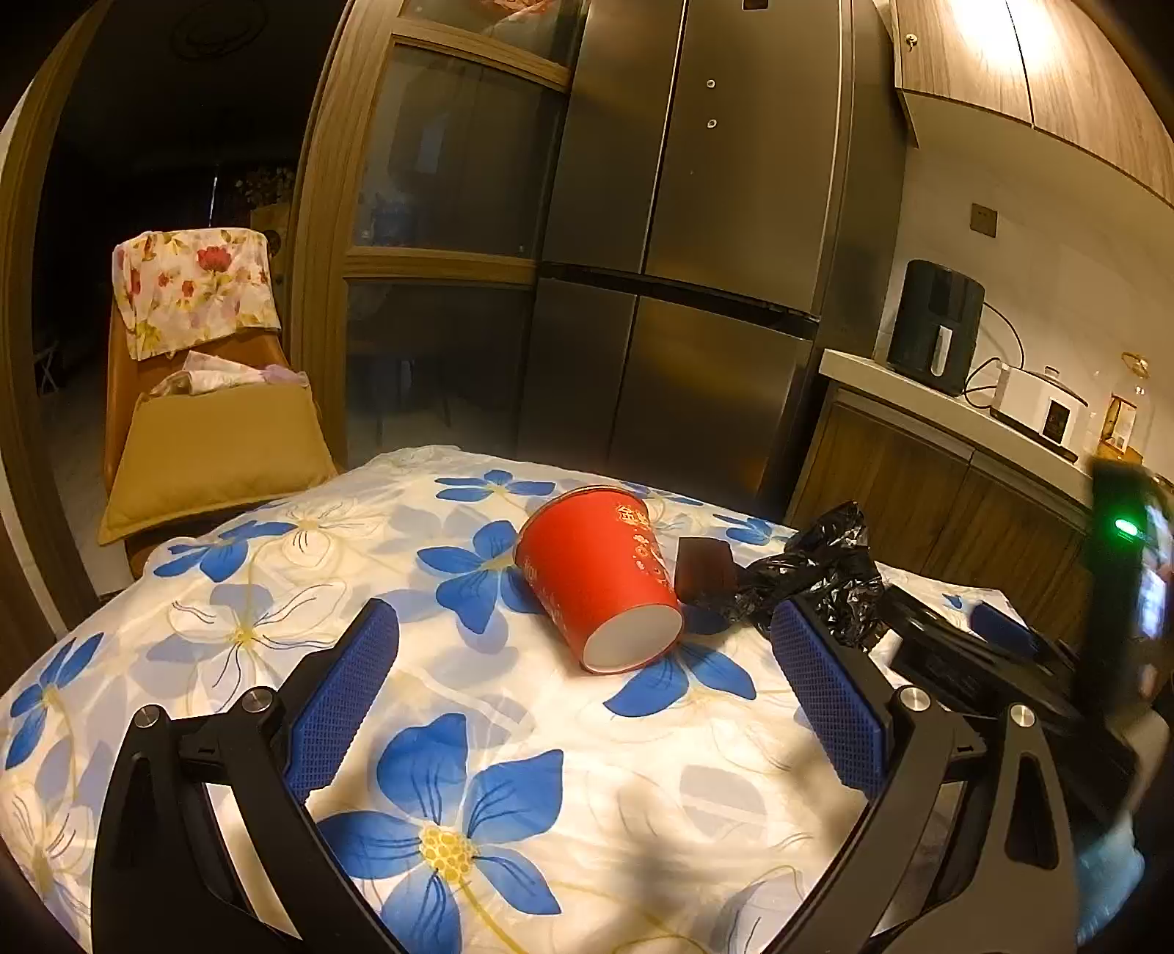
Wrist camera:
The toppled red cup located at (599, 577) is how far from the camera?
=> 204 mm.
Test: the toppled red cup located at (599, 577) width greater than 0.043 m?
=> Yes.
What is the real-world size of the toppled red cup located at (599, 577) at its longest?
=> 98 mm.
